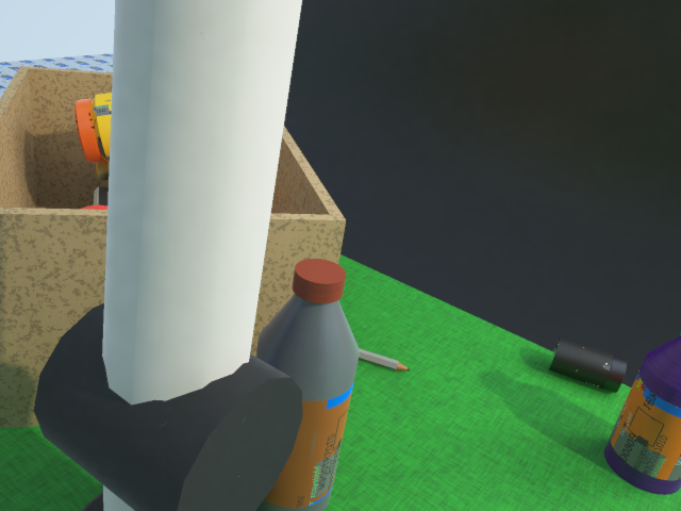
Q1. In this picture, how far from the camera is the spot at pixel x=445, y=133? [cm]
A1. 101.2 cm

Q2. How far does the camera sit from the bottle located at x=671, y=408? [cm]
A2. 48.2 cm

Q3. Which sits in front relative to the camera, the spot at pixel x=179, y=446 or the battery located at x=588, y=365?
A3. the spot at pixel x=179, y=446

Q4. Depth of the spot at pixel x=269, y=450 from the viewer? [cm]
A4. 31.6 cm

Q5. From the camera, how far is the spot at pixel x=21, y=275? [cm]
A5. 41.3 cm

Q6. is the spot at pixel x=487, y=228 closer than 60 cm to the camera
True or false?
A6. false

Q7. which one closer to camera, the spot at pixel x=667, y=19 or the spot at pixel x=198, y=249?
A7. the spot at pixel x=198, y=249

